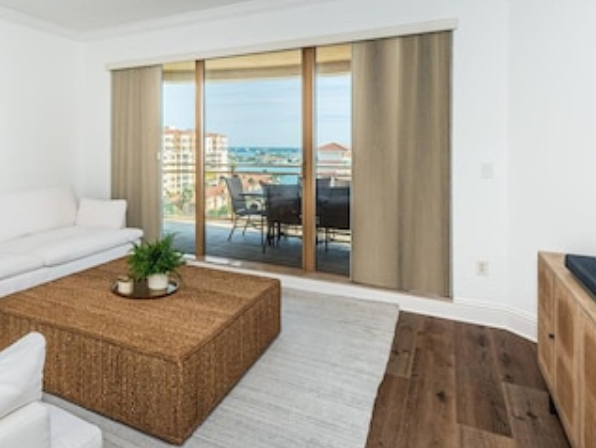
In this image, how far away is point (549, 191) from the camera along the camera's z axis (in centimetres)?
341

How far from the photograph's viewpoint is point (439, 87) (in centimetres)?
372

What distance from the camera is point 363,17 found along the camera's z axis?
3.79 m

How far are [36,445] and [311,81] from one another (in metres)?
3.63

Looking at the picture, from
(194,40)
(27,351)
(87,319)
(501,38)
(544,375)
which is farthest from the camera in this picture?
(194,40)

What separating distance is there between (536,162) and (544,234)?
47 centimetres

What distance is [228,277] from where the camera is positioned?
299 centimetres

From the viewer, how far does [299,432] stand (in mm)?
2184

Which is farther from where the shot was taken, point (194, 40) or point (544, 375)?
point (194, 40)

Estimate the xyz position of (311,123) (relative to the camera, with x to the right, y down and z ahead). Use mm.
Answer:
(59, -920, 4182)

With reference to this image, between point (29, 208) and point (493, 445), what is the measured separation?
12.6 feet

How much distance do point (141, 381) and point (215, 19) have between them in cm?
346

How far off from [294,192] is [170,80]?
1.79m

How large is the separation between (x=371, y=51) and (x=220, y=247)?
2391 millimetres

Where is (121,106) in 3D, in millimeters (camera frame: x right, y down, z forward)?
(-1970, -1302, 4647)

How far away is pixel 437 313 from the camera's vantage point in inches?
154

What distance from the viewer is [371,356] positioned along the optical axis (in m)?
3.02

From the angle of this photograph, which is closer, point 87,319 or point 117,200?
point 87,319

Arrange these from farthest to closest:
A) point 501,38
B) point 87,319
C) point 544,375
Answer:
point 501,38
point 544,375
point 87,319

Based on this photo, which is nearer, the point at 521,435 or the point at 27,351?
the point at 27,351

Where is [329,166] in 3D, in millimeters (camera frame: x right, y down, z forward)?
(216, -528, 4197)

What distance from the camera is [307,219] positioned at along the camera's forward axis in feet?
14.2

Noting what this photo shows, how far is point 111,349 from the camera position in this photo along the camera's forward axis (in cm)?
198
